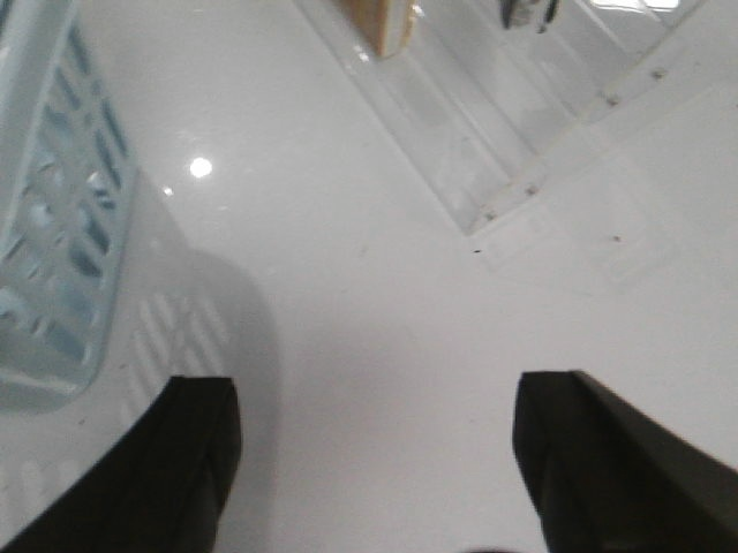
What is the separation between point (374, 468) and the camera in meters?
0.309

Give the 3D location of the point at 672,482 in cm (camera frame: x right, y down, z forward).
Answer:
(4.0, 2.8, 7.4)

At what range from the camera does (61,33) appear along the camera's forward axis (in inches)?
7.59

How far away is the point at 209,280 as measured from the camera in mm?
344

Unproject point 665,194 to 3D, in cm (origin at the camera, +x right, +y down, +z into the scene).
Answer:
(19.7, -4.5, 37.6)

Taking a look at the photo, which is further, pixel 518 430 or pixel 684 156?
pixel 684 156

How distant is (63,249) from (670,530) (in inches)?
10.23

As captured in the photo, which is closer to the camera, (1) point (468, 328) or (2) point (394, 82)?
(1) point (468, 328)

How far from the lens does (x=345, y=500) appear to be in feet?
0.995

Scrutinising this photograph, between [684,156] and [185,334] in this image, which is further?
[684,156]

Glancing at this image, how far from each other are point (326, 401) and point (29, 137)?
203 millimetres

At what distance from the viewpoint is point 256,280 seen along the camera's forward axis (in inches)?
13.59

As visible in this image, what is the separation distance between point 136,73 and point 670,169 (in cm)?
36.9

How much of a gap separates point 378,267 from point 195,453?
26.8 cm

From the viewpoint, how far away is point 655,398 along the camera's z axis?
327 mm

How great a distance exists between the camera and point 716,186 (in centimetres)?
37.9

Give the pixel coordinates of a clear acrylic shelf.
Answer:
(461, 128)

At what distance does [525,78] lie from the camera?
406 millimetres
